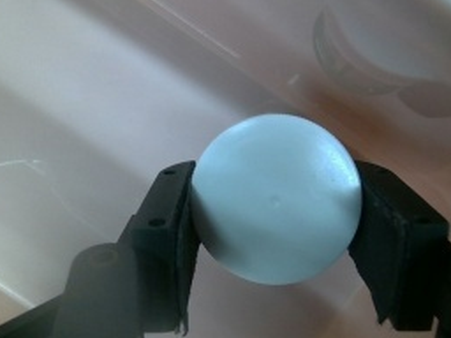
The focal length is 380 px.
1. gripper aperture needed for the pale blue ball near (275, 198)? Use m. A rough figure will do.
My estimate is 0.04 metres.
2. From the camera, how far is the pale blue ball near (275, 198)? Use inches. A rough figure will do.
Estimated at 3 inches.
